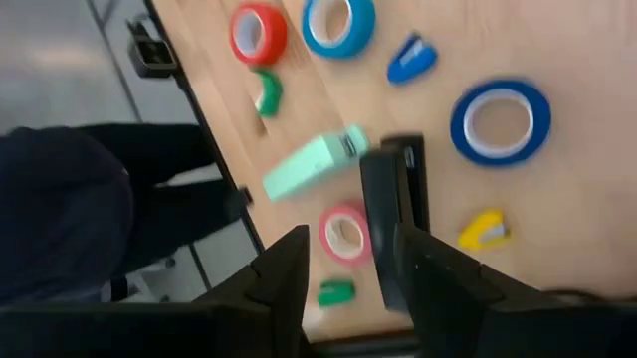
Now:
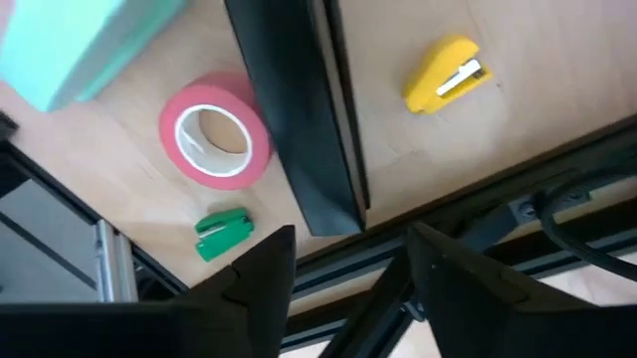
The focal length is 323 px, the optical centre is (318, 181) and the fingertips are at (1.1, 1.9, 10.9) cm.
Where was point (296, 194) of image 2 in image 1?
[378, 275]
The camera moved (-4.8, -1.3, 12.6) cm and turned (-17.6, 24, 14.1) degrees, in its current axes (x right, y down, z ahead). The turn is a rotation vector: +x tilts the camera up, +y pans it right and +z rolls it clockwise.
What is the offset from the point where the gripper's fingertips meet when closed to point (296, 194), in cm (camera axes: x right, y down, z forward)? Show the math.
Match in image 1: (378, 275)
Lens distortion: small
Corrected for the turn = (378, 275) rotated by (17.6, -24, -14.1) degrees = (250, 173)
Disparity in x = 250 − 296 = -46 px
Pixels from centre = 250 − 318 = -68 px
Depth = (focal length × move right − pixels from centre × move ahead) / disparity = (323 × (-4.8) − (-68) × 12.6) / (-46) = (-1550.4 − (-856.8)) / (-46) = -693.6 / (-46) = 15.1 cm
Right of the camera = (x − centre x) × depth / focal length = (296 − 318) × 15.1 / 323 = -1.0 cm
Down from the camera = (y − centre y) × depth / focal length = (194 − 181) × 15.1 / 323 = 0.6 cm
From the fingertips = (right, down, depth) − fingertips = (-1.0, 0.6, 15.1) − (1.1, 1.9, 10.9) = (-2.1, -1.3, 4.2) cm
Between the fingers? no
